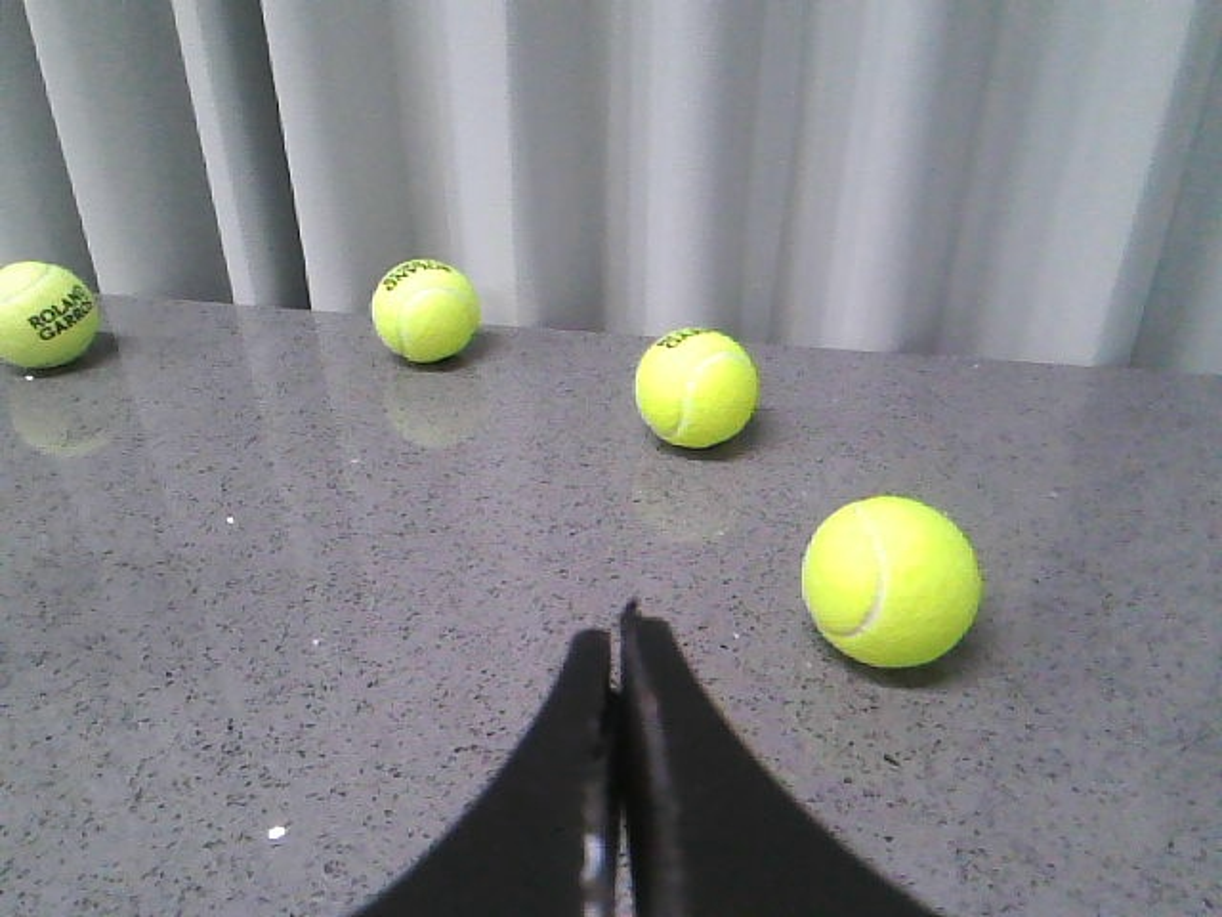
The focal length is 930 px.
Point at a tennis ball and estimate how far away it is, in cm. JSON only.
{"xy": [892, 583], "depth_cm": 34.2}
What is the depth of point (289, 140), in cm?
65.4
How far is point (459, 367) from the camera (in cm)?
62.7
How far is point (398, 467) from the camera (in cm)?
51.0
